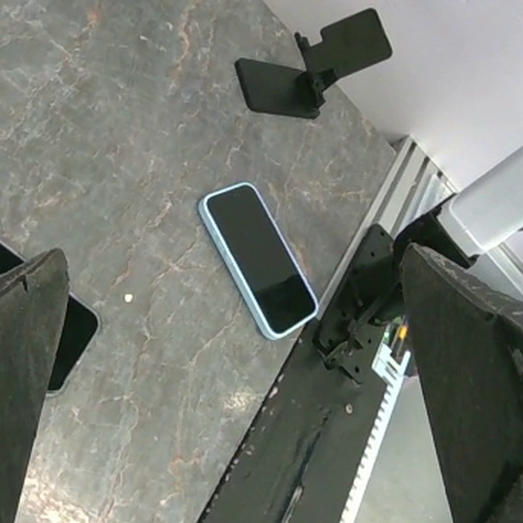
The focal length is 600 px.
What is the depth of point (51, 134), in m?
0.51
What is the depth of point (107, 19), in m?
0.61
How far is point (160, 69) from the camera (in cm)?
62.8
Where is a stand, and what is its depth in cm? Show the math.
Pixel: (356, 43)
Endpoints: (246, 102), (388, 40)
Apparent size = sqrt((388 - 246)**2 + (102 - 40)**2) = 155 px
Real size ~ 17.2 cm
Depth = focal length * real size / apparent size = 600 * 17.2 / 155 = 66.6 cm
